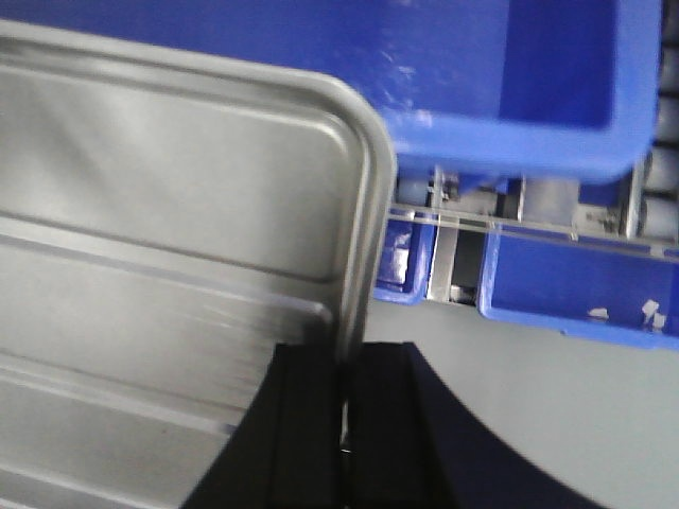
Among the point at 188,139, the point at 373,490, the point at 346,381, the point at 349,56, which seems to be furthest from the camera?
the point at 349,56

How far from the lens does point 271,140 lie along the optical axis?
0.415 ft

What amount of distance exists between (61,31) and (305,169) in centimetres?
6.4

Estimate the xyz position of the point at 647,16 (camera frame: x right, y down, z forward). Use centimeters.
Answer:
(11.3, -8.1, 19.4)

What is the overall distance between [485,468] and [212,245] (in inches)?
3.59

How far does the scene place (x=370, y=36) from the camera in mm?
344

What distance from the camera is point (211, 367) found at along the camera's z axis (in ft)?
0.47

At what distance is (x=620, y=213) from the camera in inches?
14.65

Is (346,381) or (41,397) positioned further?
(41,397)

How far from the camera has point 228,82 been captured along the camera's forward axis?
0.12m

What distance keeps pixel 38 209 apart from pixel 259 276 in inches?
2.65

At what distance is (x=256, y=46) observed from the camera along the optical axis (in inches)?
13.65

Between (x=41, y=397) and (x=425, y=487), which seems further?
(x=41, y=397)

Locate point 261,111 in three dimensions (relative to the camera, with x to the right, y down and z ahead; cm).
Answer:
(-1.8, -3.0, 12.5)

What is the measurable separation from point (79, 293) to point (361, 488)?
0.11m

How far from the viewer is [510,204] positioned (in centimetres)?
36.4

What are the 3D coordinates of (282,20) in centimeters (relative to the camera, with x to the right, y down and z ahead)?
(-3.6, -14.2, 34.7)

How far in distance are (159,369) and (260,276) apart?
4.1 centimetres

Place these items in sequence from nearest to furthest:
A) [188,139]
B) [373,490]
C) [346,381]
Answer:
[373,490] → [346,381] → [188,139]

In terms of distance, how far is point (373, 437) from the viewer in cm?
8.3

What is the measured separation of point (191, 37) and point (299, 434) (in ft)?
1.05

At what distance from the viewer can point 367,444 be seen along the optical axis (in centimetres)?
8.1
